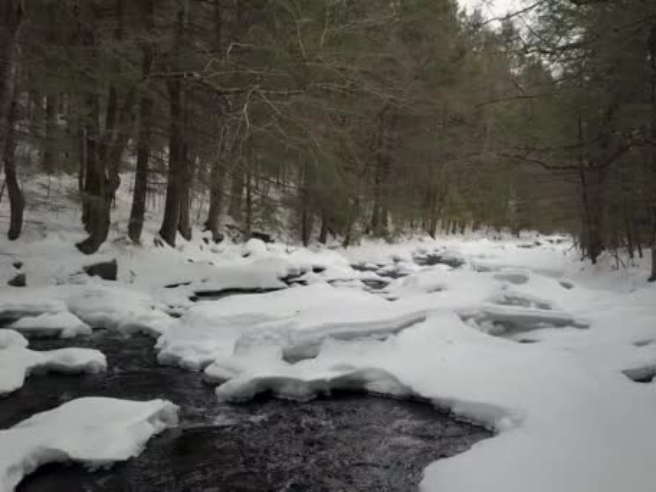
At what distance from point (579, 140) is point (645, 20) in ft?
27.0

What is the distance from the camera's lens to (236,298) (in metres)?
9.56

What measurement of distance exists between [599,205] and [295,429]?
33.2 feet

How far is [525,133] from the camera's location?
1312cm

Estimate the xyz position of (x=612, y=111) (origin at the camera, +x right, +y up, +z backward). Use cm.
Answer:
(598, 283, -1113)

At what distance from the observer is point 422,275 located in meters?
11.9

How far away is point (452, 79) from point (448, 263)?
7.86m

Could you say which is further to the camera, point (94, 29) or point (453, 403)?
point (94, 29)

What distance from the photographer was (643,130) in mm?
10689

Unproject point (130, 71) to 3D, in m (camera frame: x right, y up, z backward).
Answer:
(-3.57, 3.16, -10.03)

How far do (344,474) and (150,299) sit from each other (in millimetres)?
6678

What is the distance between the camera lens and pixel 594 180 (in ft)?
39.4

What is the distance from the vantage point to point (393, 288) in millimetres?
12538

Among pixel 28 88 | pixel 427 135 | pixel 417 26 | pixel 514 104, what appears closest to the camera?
pixel 28 88

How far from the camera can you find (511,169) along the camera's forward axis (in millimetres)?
10840

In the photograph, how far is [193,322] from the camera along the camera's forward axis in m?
8.24

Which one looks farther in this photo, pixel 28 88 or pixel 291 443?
pixel 28 88

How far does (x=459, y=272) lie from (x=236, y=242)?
379 inches

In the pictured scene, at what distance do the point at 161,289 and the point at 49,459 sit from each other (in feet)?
24.0

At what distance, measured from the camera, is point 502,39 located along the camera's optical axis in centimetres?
639

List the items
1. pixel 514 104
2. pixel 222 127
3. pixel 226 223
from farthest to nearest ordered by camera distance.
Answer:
pixel 226 223, pixel 514 104, pixel 222 127

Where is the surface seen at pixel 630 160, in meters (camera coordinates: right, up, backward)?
(6.40, 1.81, -11.17)

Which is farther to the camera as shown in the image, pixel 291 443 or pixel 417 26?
pixel 417 26
